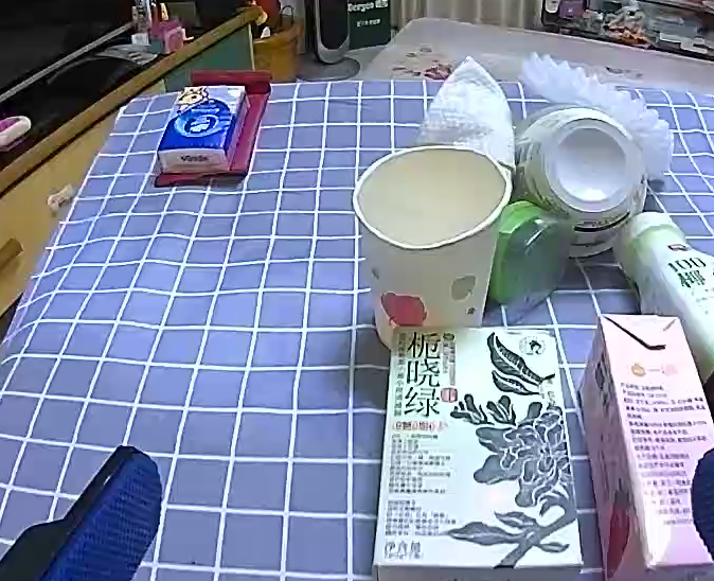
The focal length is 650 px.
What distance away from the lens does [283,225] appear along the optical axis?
41.2 cm

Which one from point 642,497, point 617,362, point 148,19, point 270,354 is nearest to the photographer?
point 642,497

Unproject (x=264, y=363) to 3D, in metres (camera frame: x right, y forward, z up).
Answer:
(-0.047, 0.323, -0.036)

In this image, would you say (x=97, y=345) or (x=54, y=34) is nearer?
(x=97, y=345)

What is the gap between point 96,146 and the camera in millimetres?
1514

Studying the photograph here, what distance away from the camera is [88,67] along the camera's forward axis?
5.479ft

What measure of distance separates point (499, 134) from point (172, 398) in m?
0.23

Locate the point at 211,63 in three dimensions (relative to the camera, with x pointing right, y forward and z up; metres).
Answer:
(-0.464, 1.918, 0.703)

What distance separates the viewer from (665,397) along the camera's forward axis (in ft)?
0.76

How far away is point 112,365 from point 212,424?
71 millimetres

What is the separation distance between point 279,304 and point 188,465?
4.35 inches

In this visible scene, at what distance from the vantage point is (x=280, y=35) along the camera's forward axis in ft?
7.45

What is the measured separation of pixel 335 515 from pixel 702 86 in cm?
220.3

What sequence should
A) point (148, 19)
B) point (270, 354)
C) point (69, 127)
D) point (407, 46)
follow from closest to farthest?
1. point (270, 354)
2. point (69, 127)
3. point (148, 19)
4. point (407, 46)

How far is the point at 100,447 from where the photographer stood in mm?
281

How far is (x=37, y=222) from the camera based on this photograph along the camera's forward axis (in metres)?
1.39

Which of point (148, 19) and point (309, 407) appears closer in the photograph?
point (309, 407)

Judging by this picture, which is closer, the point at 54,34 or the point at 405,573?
the point at 405,573

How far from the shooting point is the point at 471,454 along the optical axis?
0.24 m

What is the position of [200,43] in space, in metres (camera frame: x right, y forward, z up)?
(-0.484, 1.842, 0.739)

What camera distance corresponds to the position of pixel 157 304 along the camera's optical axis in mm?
358

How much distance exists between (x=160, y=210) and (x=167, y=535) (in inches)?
9.78

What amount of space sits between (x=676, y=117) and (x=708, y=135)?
0.03 metres
